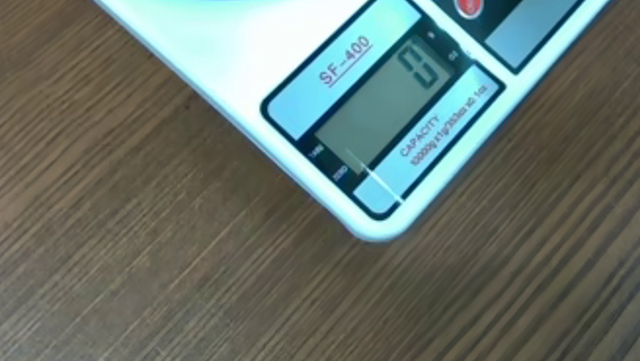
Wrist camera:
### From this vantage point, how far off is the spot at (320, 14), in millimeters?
Depth: 217 millimeters.

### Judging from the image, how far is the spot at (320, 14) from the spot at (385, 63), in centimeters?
About 2.8 centimeters apart.

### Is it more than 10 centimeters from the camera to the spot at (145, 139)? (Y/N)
Y.

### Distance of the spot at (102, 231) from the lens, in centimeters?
Somewhere near 21.8 centimeters.

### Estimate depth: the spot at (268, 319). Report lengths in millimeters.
I'd estimate 210 millimeters.

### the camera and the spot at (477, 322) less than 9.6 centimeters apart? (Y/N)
N.

